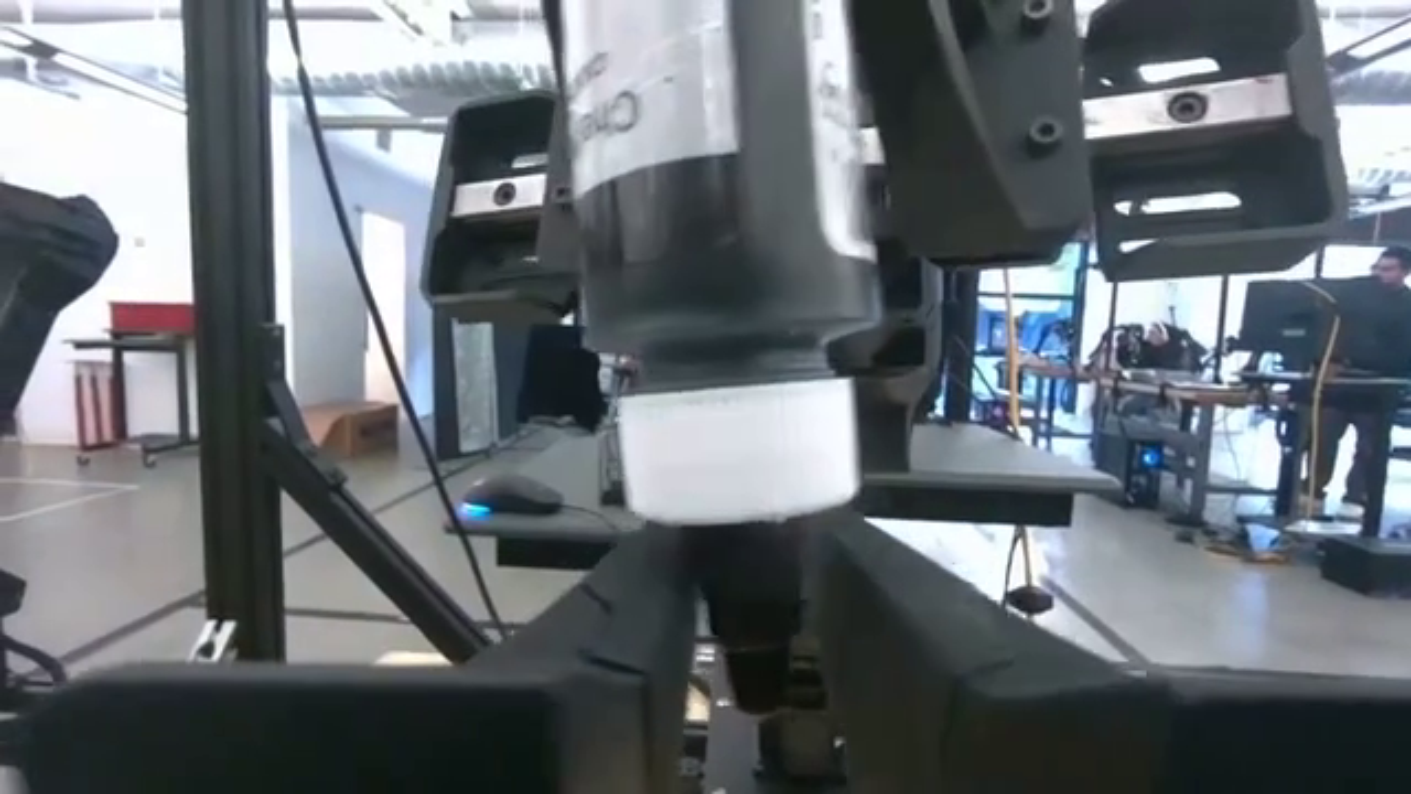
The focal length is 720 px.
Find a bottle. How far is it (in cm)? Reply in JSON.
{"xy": [708, 80], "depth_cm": 8.5}
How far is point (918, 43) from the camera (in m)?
0.098
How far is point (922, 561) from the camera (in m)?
0.082
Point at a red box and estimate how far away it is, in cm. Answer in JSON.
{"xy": [139, 318], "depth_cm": 490.7}
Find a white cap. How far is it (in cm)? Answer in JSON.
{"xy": [737, 453], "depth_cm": 8.9}
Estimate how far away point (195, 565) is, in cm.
311.4
